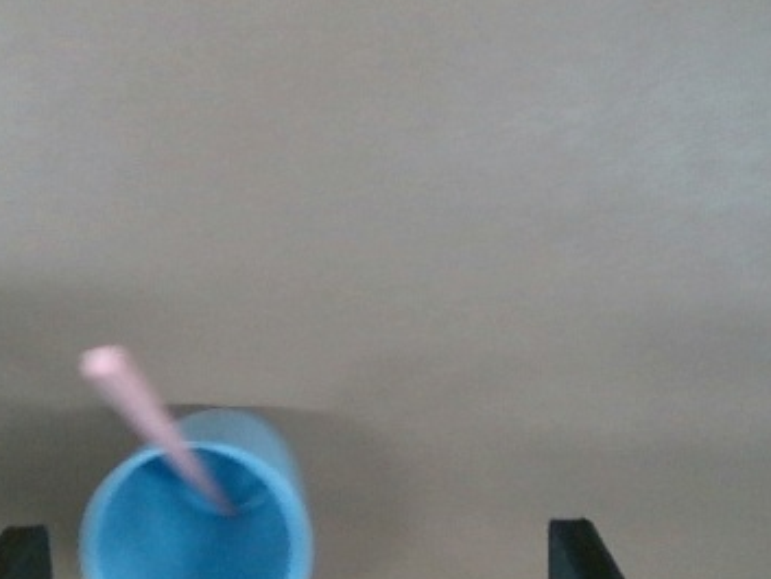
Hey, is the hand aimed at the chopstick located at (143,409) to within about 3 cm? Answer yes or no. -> no
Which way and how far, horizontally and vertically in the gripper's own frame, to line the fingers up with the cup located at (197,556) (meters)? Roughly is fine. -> 0.06 m to the left and 0.11 m down
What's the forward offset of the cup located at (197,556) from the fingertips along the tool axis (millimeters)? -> roughly 197 mm
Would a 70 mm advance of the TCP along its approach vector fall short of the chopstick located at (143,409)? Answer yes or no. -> yes
